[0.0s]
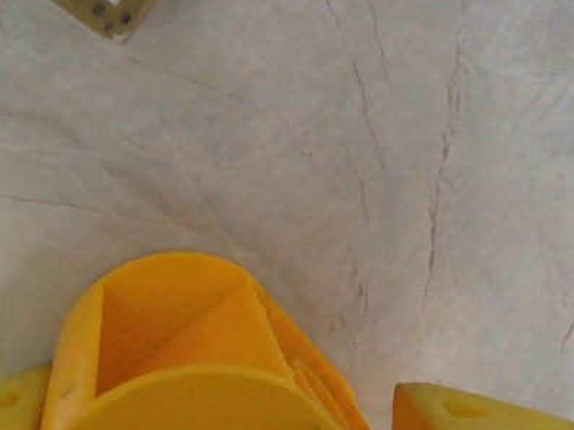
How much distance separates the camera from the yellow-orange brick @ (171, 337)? approximately 87mm
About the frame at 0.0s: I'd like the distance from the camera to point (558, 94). approximately 103mm
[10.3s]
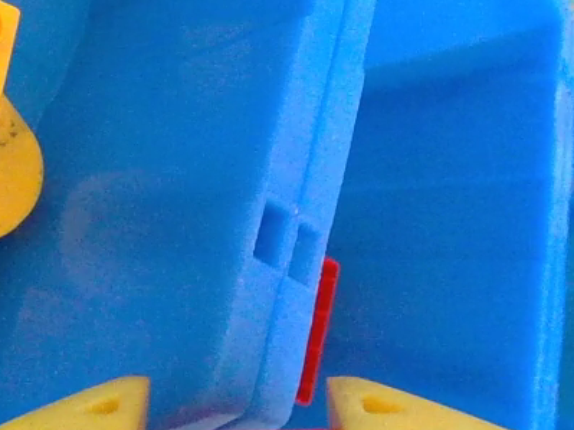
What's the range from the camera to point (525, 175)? approximately 205mm
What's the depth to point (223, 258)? approximately 102mm
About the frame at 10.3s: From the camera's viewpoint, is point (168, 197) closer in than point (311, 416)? yes
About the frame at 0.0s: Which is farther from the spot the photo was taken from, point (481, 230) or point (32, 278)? point (481, 230)
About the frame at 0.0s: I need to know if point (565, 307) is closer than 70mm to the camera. no
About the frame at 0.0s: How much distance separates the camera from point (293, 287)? approximately 99mm
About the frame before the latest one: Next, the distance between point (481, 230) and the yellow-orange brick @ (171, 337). approximately 60mm
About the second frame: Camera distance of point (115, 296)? approximately 119mm
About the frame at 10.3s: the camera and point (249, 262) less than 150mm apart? yes
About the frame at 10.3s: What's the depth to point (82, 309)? approximately 125mm
